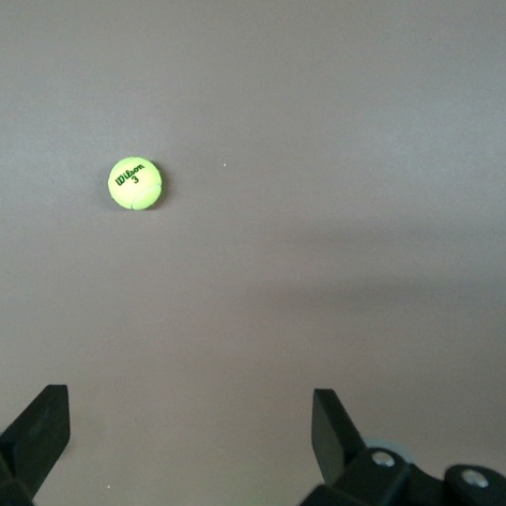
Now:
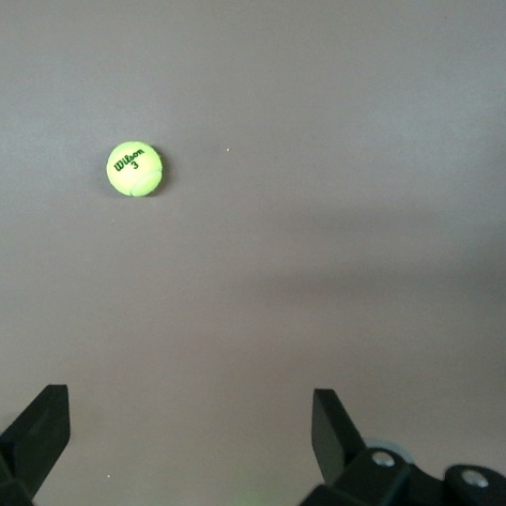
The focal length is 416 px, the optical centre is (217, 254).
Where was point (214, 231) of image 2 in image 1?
[212, 243]
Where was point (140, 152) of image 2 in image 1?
[140, 167]
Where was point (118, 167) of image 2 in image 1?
[119, 181]
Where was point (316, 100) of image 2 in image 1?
[309, 117]
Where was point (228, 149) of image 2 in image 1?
[225, 164]
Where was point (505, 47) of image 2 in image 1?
[488, 67]
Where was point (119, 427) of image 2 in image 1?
[119, 435]
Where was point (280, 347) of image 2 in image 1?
[277, 355]
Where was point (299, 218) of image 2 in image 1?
[293, 230]
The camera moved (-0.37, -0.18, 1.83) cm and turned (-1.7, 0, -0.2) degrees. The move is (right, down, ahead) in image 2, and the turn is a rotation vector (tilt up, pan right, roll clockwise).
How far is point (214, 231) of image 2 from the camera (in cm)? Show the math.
Match in image 1: (212, 243)
Lens distortion: small
With the camera's turn undone = (212, 243) rotated by (1.7, 0, 0.2) degrees = (212, 231)
Disparity in x = 212 - 214 = -2 px, too small to triangulate
Depth ≈ 57.3 cm
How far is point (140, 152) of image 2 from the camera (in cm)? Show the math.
Match in image 1: (140, 167)
Lens distortion: small
With the camera's turn undone = (140, 167) rotated by (1.7, 0, 0.2) degrees = (140, 154)
Disparity in y = 154 - 152 = 2 px, too small to triangulate
Depth ≈ 49.8 cm
